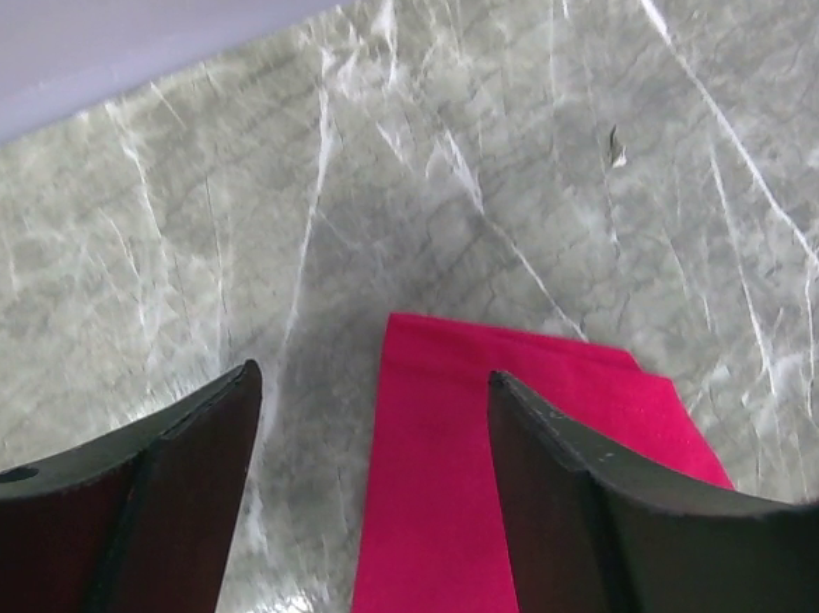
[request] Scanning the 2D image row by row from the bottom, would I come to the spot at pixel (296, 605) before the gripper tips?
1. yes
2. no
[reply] 1
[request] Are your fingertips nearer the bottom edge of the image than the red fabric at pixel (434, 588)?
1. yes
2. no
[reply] 2
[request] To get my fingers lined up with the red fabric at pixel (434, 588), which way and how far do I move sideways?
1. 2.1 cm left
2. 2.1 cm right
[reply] 2
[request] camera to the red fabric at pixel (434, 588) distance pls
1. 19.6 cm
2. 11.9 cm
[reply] 1
